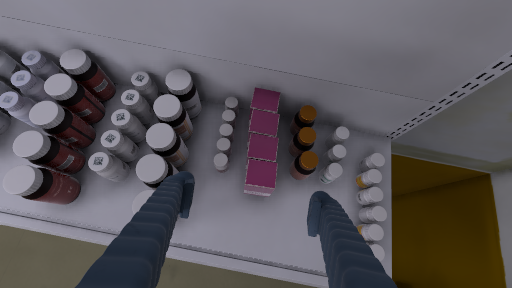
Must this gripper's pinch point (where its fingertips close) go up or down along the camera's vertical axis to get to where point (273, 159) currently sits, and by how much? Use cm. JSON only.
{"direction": "up", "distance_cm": 4.1}

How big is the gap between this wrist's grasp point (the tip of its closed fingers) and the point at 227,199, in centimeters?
23.2

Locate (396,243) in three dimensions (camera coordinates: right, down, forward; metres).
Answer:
(0.670, 0.474, 1.182)

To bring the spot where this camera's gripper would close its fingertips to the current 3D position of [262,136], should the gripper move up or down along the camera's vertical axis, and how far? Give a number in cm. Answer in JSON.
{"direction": "up", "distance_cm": 8.2}

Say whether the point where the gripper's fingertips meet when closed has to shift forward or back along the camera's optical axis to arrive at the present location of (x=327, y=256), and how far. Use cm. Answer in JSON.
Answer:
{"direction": "back", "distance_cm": 11.9}

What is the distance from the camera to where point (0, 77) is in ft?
1.728

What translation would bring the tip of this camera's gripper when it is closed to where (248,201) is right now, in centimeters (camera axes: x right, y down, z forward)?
(-1.0, 5.1, 22.2)

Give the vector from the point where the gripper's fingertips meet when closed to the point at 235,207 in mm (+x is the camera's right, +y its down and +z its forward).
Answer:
(-36, 62, 216)

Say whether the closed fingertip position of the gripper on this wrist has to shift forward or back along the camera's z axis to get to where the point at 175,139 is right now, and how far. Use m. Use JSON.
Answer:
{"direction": "forward", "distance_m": 0.149}

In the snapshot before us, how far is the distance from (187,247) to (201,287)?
3.961 feet

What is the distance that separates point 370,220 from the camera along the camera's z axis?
1.595ft

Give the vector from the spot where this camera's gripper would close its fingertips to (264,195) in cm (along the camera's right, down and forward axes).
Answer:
(2.3, 3.7, 21.4)

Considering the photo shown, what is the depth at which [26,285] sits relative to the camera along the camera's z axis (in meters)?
1.424

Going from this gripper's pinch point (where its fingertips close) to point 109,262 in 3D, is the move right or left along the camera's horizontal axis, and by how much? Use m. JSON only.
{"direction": "left", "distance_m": 0.050}

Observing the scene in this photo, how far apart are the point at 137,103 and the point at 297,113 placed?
32.4cm

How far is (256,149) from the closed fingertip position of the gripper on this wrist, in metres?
0.166

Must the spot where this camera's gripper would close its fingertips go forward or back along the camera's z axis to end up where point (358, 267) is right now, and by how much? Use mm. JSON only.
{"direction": "back", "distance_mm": 171}

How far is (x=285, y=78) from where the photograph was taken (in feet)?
1.490

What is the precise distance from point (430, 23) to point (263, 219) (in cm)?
41.4

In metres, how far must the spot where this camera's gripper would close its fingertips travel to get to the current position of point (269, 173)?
0.146
